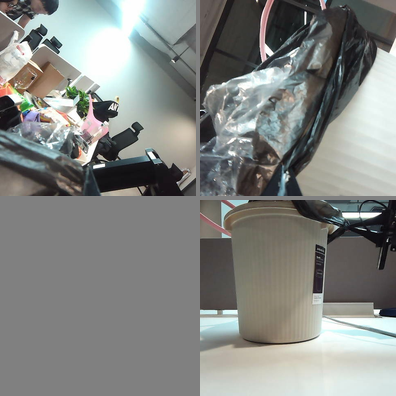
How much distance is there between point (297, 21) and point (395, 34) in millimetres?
1572

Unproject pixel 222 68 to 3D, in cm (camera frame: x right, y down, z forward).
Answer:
(-125.0, -49.4, 313.3)

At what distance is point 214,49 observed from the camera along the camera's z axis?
3002 mm

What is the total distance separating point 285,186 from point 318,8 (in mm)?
3215

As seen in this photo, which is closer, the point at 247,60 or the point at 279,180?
the point at 279,180

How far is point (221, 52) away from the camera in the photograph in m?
3.147

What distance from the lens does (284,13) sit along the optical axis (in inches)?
124.68

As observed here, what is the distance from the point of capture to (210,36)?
107.87 inches

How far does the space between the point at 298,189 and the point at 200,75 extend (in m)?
3.180

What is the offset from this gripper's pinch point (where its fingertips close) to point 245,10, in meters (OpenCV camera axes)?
(-0.894, -1.532, 3.102)

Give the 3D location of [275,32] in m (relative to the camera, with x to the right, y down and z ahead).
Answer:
(-0.400, -1.137, 3.233)

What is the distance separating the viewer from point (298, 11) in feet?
10.157

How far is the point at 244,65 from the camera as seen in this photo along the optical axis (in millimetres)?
3136

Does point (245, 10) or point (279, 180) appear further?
point (245, 10)

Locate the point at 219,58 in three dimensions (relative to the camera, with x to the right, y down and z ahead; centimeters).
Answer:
(-129.6, -65.4, 311.7)

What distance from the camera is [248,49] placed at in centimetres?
323.9

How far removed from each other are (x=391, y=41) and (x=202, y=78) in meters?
2.967

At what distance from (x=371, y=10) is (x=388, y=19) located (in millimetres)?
293

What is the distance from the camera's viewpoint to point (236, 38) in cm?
321.8

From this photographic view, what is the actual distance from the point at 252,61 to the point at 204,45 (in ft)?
2.565

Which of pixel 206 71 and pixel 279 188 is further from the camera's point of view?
pixel 206 71

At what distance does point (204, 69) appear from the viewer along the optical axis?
2.903 m

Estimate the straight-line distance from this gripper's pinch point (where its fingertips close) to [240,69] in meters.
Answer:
3.237
